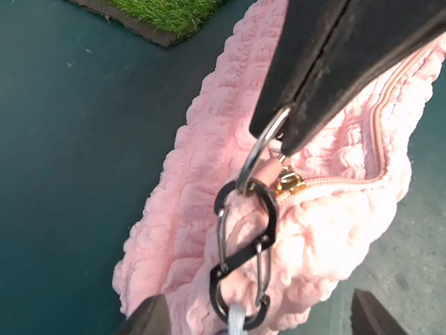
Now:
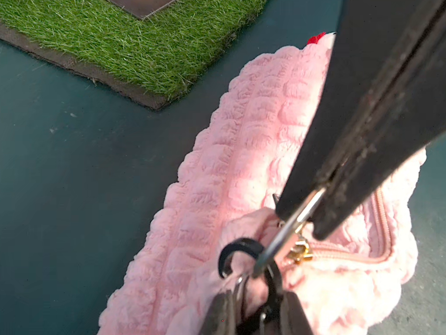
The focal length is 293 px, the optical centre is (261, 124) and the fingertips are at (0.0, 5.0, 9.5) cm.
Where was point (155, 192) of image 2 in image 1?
[167, 133]
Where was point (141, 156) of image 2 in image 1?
[152, 91]
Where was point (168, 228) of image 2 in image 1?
[180, 166]
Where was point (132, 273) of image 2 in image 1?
[150, 207]
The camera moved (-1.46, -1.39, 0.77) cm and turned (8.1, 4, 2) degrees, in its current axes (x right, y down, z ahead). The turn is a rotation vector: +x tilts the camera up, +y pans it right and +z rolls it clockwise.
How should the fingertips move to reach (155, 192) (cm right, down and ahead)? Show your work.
Same point in image 1: (167, 133)
Lens distortion: small, but non-square pixels can throw off triangulation
Depth by eye ≈ 24.7 cm
Right of the camera ≈ -8.9 cm
Down from the camera ≈ 5.3 cm
From the fingertips = (right, down, depth) - fingertips = (-8.9, 5.3, 24.7) - (0.0, 5.0, 9.5) = (-8.9, 0.3, 15.2) cm
Is that point where the fingertips would close? no
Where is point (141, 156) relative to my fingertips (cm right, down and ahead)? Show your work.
Same point in image 1: (152, 91)
Lens distortion: small, but non-square pixels can throw off triangulation
Depth by eye ≈ 26.4 cm
Right of the camera ≈ -10.8 cm
Down from the camera ≈ 2.6 cm
From the fingertips = (right, down, depth) - fingertips = (-10.8, 2.6, 26.4) - (0.0, 5.0, 9.5) = (-10.8, -2.4, 16.9) cm
Is that point where the fingertips would close? no
